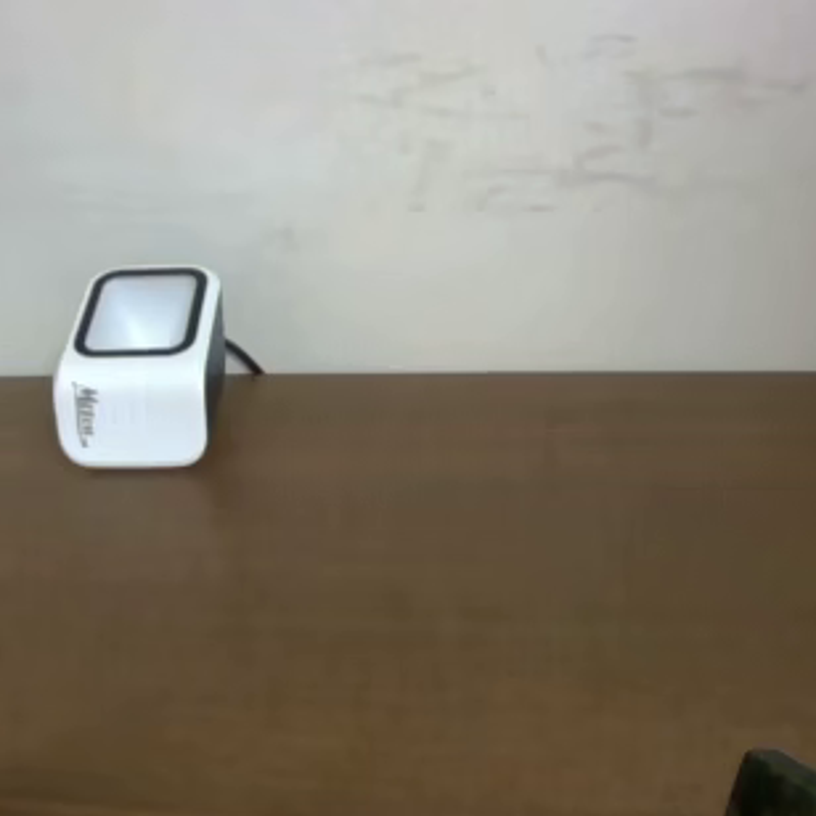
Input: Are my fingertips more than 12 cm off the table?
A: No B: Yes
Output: B
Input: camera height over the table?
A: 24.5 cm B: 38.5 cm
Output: A
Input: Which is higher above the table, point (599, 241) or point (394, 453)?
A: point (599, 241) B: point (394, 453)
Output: A
